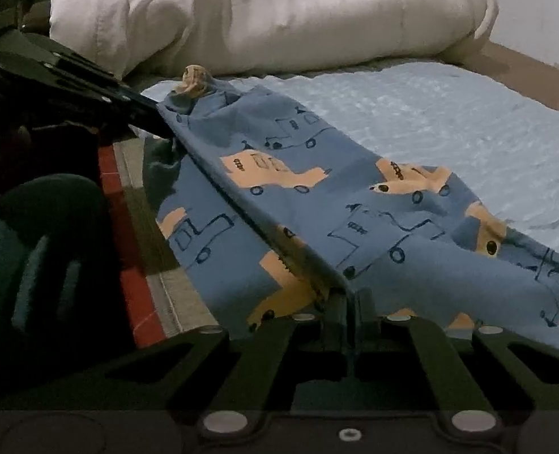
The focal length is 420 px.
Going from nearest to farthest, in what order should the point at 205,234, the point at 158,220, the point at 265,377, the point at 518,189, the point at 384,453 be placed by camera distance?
the point at 384,453
the point at 265,377
the point at 205,234
the point at 158,220
the point at 518,189

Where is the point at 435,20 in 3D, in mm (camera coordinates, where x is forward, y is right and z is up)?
(735, 301, 415)

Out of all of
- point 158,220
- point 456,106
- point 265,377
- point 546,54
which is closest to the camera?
point 265,377

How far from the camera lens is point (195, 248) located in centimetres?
25.2

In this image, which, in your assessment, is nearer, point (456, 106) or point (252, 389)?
point (252, 389)

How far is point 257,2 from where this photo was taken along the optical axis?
54.6 cm

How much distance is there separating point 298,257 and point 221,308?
48 mm

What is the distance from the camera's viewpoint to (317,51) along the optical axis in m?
0.612

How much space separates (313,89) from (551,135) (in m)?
0.340

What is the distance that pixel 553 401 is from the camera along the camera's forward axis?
2.14 inches

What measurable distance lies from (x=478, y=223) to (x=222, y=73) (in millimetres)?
453

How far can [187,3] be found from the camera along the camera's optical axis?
0.471 metres

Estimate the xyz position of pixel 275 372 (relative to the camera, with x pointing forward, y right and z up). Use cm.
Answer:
(7.5, -0.1, -2.7)

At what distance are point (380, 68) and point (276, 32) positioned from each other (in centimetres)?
23.0

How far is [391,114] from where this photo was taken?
0.494 m

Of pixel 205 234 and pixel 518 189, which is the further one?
pixel 518 189

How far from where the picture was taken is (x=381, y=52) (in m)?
0.704

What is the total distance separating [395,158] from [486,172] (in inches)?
3.67

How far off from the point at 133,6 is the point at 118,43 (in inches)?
2.03

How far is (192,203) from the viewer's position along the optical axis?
27.2cm

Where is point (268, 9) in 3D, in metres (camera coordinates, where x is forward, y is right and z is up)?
(0.550, -0.025, 0.308)

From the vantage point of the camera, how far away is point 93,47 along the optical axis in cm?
42.6
